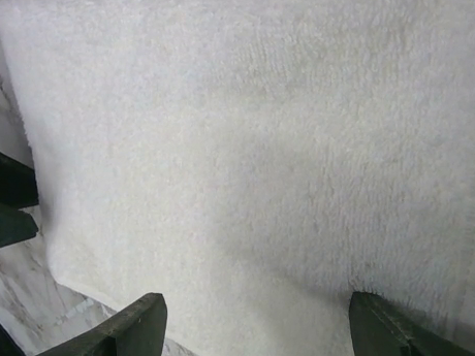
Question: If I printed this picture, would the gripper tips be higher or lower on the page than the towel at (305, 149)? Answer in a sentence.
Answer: The gripper tips are lower in the picture.

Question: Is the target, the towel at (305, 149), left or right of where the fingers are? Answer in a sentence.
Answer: Horizontally, the towel at (305, 149) is offset from the gripper to the right.

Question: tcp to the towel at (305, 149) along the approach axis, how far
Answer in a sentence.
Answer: To be level with the towel at (305, 149), the gripper must still advance 30 mm.

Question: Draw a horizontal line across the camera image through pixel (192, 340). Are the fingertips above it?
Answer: Yes.

